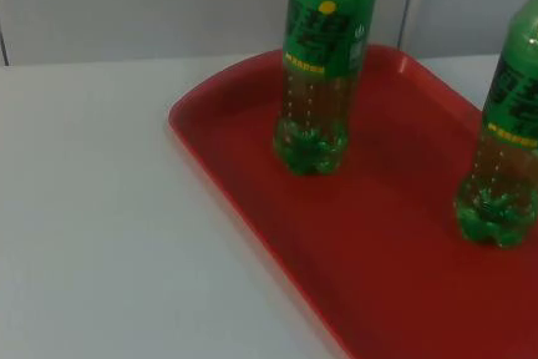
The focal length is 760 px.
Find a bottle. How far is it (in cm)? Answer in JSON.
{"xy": [331, 3], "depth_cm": 52.0}
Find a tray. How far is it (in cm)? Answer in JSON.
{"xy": [429, 308], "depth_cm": 53.6}
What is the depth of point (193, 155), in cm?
62.8
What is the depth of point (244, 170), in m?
0.636
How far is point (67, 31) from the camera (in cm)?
72.6
